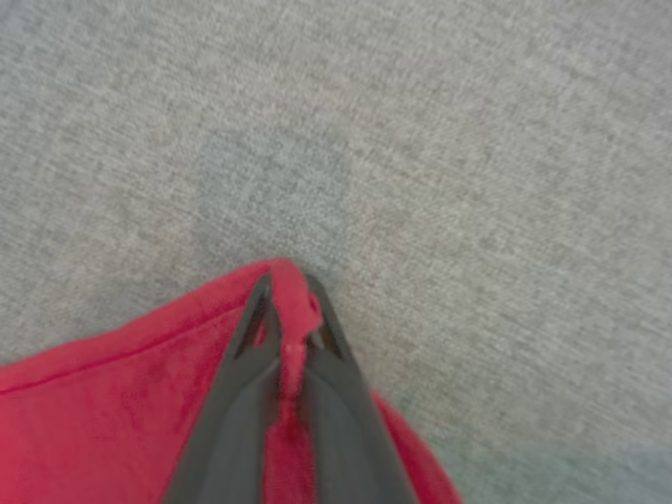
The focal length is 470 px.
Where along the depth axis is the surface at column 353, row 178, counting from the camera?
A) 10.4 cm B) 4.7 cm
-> A
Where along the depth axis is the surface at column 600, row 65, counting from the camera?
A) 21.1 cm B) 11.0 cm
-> B
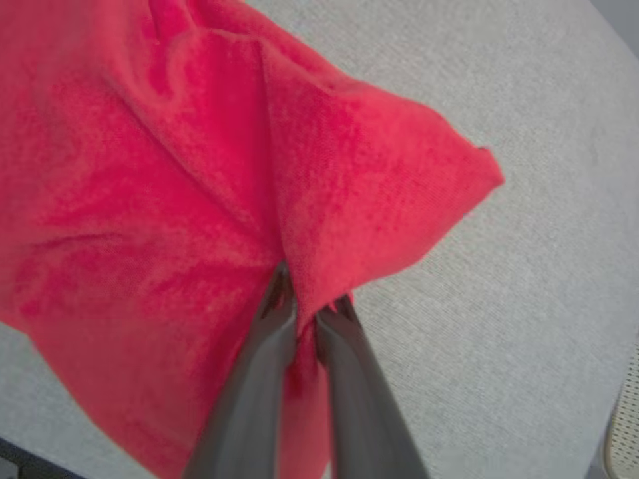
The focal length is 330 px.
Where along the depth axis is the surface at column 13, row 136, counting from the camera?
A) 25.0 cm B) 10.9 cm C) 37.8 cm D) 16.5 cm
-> B
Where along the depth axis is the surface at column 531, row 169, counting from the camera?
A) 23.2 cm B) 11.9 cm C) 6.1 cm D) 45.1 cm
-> A
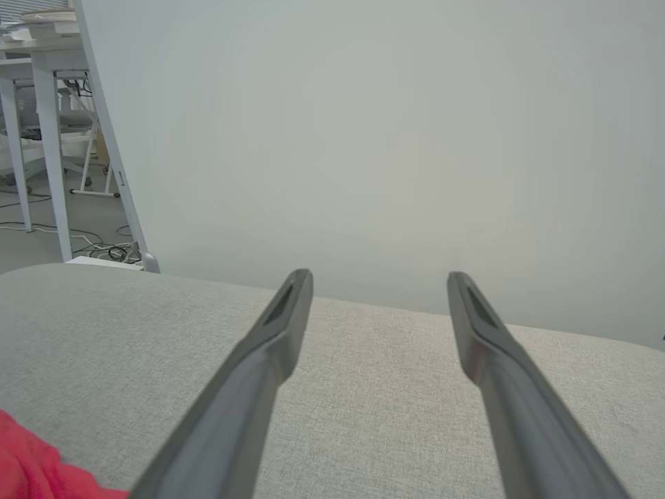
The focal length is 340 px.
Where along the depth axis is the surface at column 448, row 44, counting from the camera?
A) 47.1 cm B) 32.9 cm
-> A
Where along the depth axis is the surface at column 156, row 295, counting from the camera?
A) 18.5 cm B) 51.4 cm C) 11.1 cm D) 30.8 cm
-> B
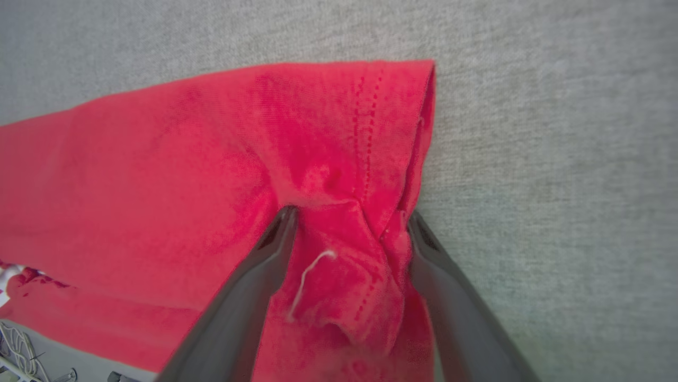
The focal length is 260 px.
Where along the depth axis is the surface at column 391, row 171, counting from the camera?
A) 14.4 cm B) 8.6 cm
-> B
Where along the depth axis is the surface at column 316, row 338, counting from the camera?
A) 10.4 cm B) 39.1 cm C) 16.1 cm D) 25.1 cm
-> A
